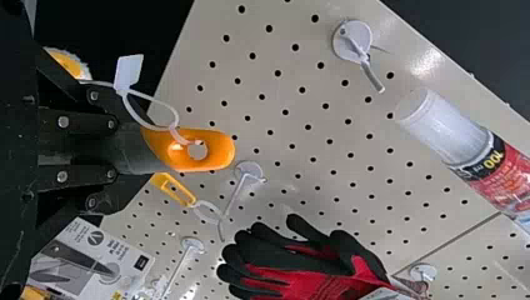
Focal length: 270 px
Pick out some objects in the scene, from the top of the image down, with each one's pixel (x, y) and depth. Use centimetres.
- white pegboard hook: [353, 40], 23.3 cm
- red spray can: [490, 165], 17.7 cm
- white pegboard hook: [249, 173], 32.2 cm
- white pegboard hook: [190, 244], 40.6 cm
- red and black glove: [263, 264], 22.7 cm
- white pegboard hook: [426, 273], 37.0 cm

